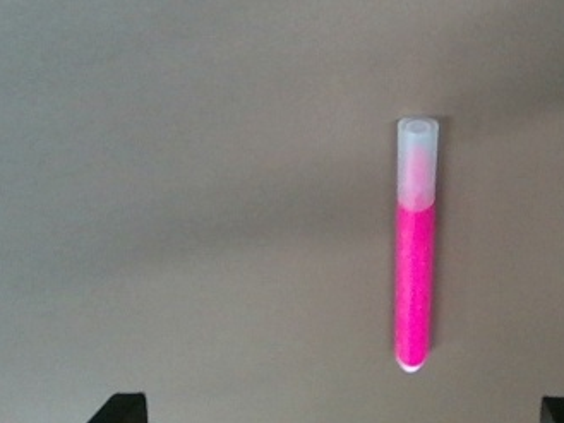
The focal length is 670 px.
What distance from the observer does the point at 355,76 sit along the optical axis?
0.245m

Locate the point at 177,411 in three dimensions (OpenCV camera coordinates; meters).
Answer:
(-0.056, 0.111, 0.386)

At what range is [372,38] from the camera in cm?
23.5

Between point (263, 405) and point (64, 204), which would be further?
point (263, 405)

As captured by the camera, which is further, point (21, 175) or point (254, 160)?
point (21, 175)

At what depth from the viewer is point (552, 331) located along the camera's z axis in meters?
0.299

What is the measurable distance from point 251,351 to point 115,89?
0.149 metres

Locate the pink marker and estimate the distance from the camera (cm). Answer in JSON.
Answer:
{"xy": [415, 249], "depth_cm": 27.3}

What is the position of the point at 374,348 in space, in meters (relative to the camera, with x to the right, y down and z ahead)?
(0.046, 0.068, 0.327)

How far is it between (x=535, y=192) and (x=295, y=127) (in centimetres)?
10.0

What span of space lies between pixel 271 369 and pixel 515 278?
136mm

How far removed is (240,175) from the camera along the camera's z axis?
0.282m

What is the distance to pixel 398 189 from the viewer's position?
0.867 feet

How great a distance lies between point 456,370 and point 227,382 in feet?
0.398

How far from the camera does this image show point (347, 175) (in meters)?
0.272

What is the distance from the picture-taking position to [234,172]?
11.09 inches

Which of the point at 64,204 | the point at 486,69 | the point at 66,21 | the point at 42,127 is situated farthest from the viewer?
the point at 64,204

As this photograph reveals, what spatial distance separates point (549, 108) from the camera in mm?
235
